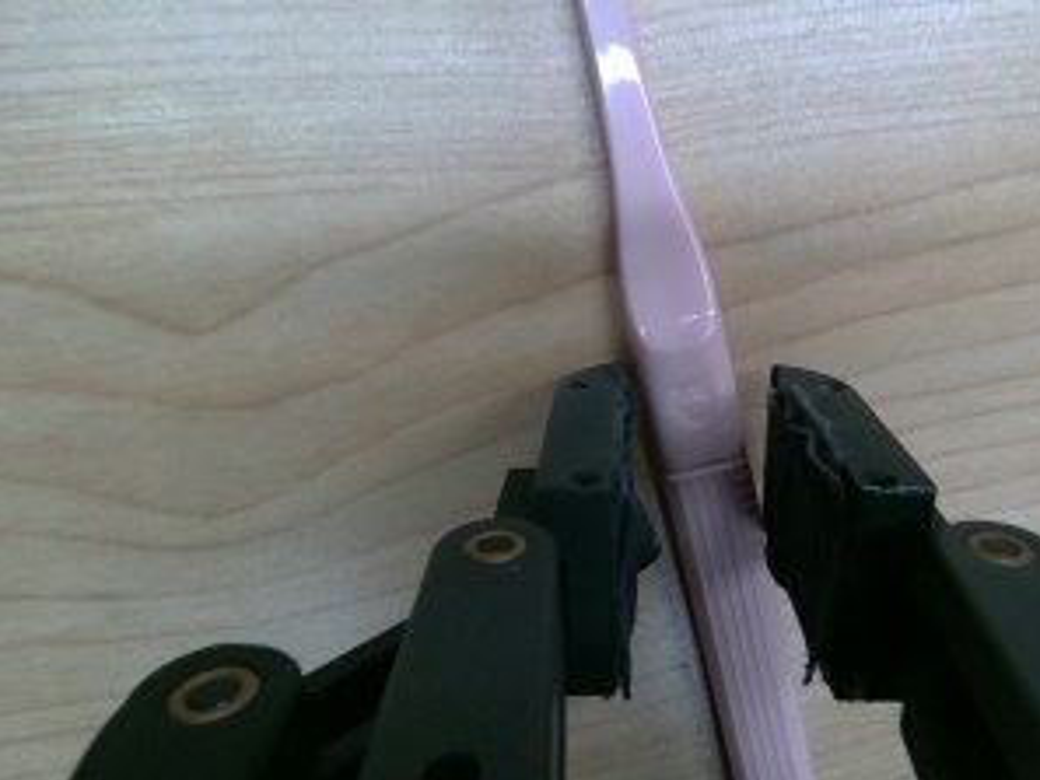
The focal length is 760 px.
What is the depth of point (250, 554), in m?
0.10
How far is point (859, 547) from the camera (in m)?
0.07
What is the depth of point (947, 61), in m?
0.10
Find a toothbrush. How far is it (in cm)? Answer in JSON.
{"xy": [660, 264], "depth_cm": 10.1}
